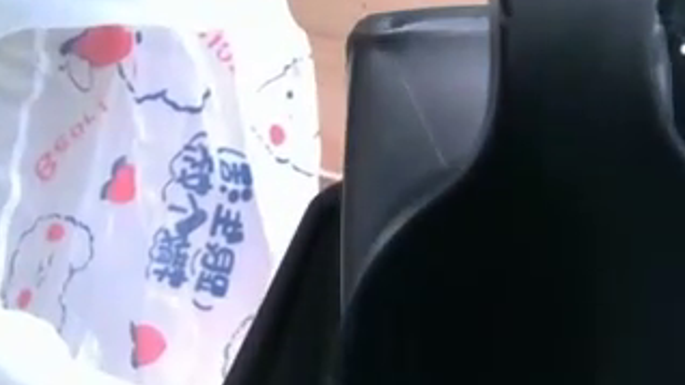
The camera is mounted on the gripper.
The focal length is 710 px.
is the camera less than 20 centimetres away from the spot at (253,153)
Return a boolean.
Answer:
False
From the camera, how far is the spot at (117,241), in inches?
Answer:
18.4 inches.
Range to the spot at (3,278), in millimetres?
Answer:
448 millimetres.
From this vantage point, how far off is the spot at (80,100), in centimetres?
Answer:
46.5 centimetres.
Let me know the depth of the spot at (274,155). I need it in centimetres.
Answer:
40.5 centimetres.
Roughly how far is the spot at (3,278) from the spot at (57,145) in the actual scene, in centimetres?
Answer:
8.8 centimetres.
